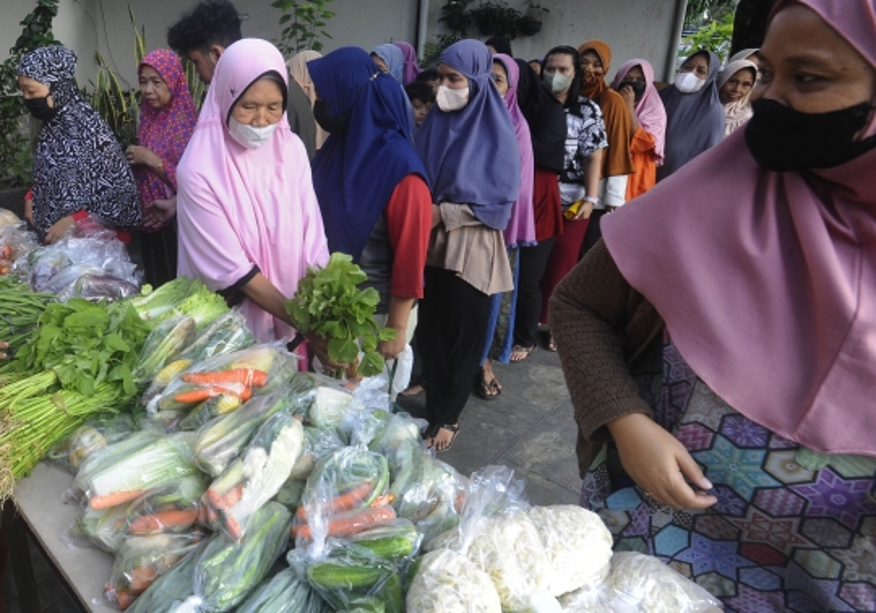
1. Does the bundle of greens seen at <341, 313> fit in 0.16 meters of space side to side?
no
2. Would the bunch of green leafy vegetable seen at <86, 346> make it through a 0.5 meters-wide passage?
yes
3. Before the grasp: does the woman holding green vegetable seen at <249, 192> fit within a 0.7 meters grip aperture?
yes
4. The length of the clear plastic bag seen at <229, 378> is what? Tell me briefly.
About 0.36 meters.
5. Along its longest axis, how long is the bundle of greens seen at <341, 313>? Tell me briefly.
Around 0.33 meters, longest side.
